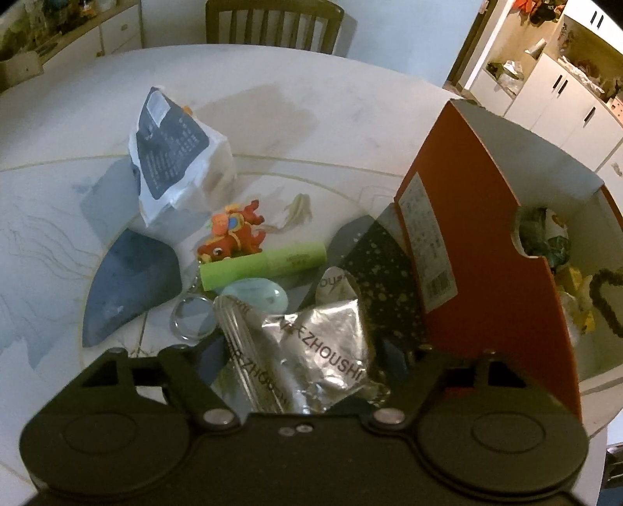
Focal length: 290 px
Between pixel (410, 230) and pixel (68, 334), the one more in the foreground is pixel (68, 334).
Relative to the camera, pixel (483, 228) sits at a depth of 13.5 cm.
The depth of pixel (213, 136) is 16.4 cm.
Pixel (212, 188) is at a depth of 17.9 cm.
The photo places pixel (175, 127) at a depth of 17.3 cm.
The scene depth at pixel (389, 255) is 21.6 cm.
